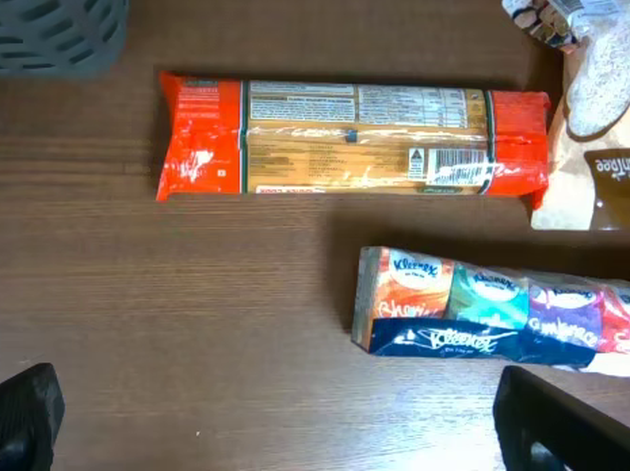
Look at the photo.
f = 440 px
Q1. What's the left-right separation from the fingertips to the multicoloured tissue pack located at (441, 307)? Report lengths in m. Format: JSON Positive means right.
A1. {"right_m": 0.105}

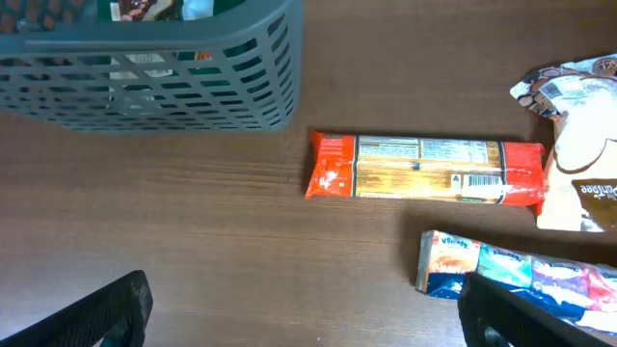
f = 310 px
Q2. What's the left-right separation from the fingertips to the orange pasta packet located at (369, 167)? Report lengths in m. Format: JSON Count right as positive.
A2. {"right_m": 0.080}

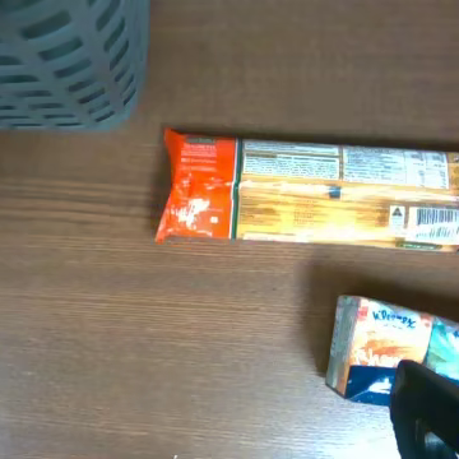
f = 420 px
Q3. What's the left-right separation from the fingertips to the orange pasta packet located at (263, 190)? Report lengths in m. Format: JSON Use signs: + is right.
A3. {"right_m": 0.058}

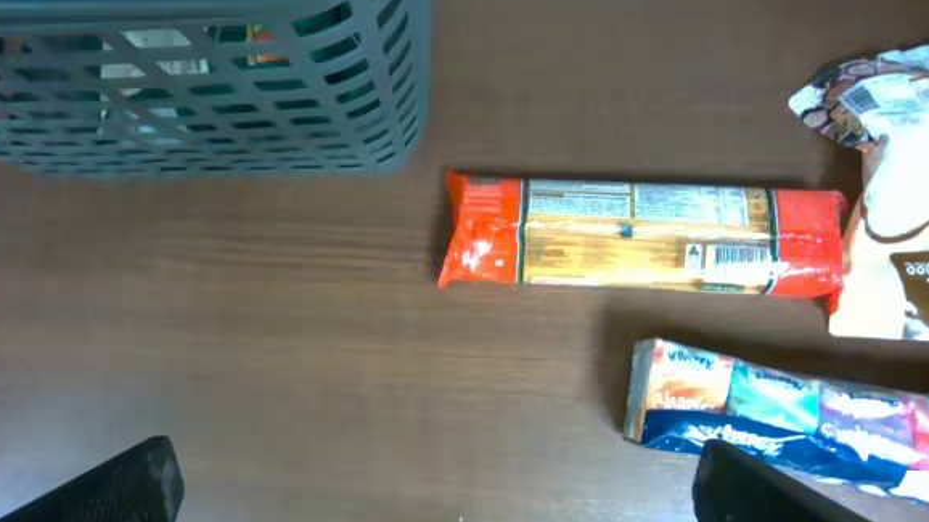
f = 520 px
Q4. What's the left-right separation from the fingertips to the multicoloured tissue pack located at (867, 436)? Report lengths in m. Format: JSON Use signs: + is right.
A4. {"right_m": 0.263}

